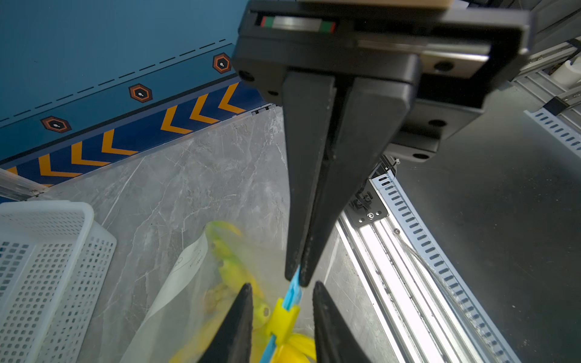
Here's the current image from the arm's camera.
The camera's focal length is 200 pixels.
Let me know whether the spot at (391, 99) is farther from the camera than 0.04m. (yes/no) Yes.
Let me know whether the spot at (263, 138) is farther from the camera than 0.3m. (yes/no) Yes.
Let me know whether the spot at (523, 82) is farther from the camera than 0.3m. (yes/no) Yes.
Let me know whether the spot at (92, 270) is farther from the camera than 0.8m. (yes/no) No.
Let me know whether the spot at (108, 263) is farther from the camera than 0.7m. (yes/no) No.
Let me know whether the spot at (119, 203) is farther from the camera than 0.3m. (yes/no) Yes.
